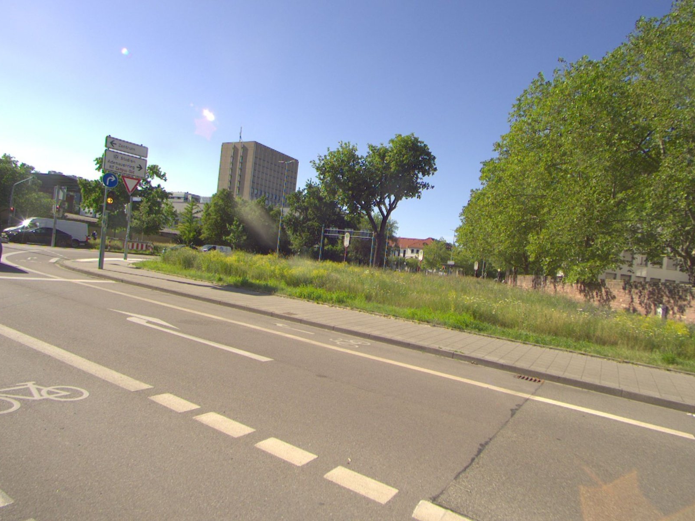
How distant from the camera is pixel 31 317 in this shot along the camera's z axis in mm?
7502

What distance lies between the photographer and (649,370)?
361 inches

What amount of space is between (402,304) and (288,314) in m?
4.73

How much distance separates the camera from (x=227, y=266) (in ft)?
62.8

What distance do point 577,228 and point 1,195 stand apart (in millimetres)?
52204

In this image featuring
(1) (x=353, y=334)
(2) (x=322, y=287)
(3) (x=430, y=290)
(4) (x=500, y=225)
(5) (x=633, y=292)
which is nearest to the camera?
(1) (x=353, y=334)

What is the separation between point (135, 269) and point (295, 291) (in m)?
8.95

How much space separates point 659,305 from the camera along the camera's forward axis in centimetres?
2471

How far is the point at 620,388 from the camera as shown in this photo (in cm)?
741

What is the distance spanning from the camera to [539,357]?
9382 mm

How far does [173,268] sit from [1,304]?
11828 millimetres

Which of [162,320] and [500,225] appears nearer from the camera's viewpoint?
[162,320]

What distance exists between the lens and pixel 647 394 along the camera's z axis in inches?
283

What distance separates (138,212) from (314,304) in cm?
5588

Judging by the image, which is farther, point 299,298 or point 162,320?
point 299,298

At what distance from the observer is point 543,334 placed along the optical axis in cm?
1214

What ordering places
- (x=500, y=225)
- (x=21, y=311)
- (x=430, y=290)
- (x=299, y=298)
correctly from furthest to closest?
(x=500, y=225), (x=430, y=290), (x=299, y=298), (x=21, y=311)

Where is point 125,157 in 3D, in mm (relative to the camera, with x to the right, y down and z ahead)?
(-9145, -4051, 17861)

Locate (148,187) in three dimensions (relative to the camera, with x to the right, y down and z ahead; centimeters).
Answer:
(-2858, -1006, 6231)

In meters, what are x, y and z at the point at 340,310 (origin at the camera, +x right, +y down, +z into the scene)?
(-0.22, 1.52, 13.48)

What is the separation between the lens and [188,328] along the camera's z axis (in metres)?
8.32

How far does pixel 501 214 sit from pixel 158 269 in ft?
96.6
